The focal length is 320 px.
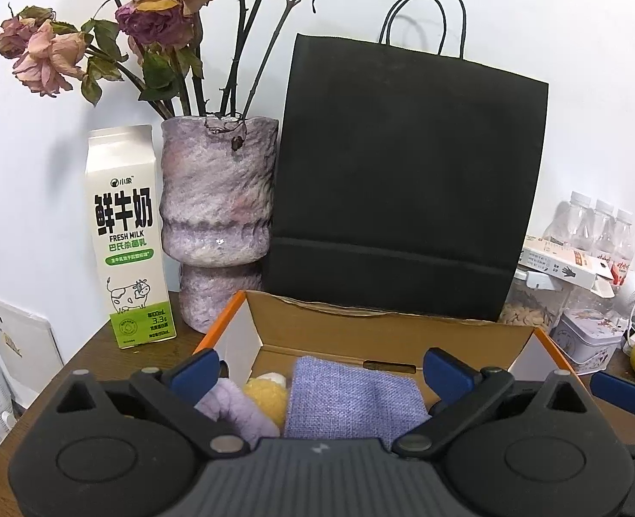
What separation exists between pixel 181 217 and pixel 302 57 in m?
0.187

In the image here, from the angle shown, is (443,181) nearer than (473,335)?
Yes

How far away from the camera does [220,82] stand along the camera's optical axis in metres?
0.357

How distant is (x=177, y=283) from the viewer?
0.387m

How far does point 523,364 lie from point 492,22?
1.418 ft

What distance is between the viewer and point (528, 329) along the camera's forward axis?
0.957ft

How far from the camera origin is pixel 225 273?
0.326 meters

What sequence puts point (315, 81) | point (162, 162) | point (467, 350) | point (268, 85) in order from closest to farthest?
point (315, 81), point (162, 162), point (467, 350), point (268, 85)

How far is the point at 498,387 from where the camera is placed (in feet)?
0.254

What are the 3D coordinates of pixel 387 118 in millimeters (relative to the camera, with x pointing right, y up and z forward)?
(62, 124, 261)

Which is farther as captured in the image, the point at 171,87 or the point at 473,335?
the point at 473,335

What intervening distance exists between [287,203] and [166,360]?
0.676ft

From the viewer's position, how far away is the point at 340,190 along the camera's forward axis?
0.940 feet

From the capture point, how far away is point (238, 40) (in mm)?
214

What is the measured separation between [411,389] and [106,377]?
0.950 feet

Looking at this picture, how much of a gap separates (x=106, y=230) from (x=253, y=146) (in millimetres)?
163

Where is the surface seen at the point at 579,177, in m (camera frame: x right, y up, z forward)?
(0.388, 0.125, 0.348)

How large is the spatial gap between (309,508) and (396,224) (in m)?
0.272

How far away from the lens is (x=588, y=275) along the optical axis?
254 mm

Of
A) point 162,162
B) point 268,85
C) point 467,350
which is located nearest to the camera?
point 162,162

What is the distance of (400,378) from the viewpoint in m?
0.229

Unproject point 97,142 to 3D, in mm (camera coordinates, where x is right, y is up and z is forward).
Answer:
(-216, 116, 245)

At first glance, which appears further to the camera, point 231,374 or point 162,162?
point 162,162
